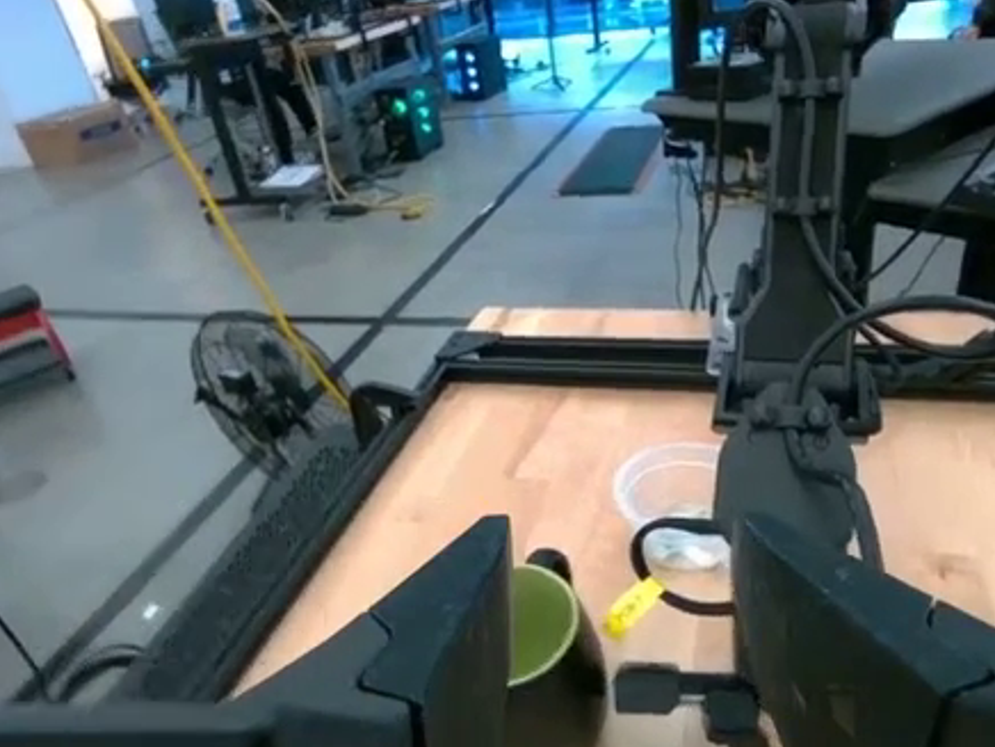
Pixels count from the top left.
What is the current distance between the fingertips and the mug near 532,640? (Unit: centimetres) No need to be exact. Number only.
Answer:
32
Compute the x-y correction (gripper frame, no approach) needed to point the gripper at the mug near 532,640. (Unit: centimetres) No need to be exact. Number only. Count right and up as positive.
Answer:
-2, -21
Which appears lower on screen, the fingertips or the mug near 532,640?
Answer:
the mug near 532,640
